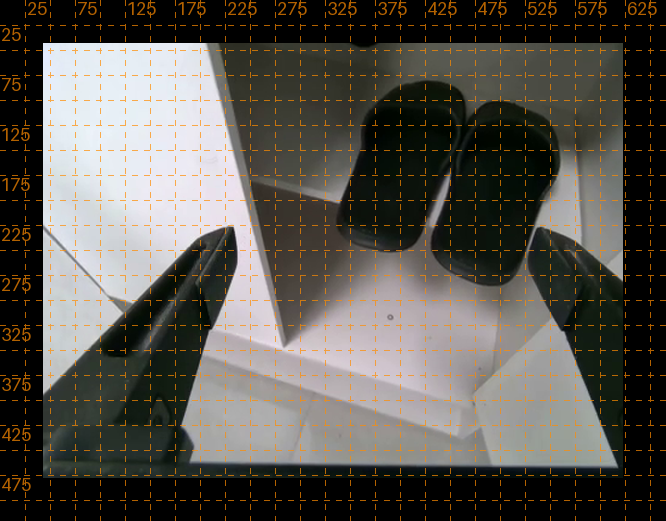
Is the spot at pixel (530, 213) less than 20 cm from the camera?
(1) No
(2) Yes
1
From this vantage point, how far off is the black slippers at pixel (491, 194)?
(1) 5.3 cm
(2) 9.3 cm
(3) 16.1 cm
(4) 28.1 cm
4
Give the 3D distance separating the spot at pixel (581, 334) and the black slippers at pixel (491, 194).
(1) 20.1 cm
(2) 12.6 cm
1
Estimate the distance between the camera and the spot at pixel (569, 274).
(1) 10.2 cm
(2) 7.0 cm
1
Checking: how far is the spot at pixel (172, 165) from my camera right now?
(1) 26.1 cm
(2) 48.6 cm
1
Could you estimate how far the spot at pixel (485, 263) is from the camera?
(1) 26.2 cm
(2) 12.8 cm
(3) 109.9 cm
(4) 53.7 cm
1
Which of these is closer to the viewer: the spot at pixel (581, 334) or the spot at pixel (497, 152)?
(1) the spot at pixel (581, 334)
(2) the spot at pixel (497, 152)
1
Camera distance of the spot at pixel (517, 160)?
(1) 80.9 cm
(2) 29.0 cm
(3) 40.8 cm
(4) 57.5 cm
2
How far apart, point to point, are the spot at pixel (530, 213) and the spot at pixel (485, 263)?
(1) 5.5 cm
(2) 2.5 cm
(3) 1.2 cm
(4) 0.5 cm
1
